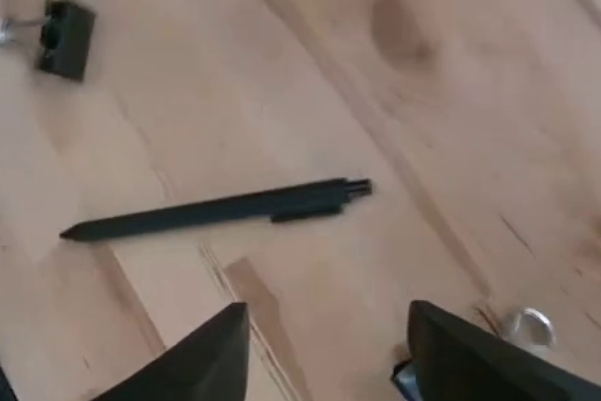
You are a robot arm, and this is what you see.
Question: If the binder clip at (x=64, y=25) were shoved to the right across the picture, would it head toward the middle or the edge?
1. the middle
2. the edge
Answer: 1. the middle

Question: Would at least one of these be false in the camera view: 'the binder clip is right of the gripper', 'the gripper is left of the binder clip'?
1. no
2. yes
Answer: 2. yes

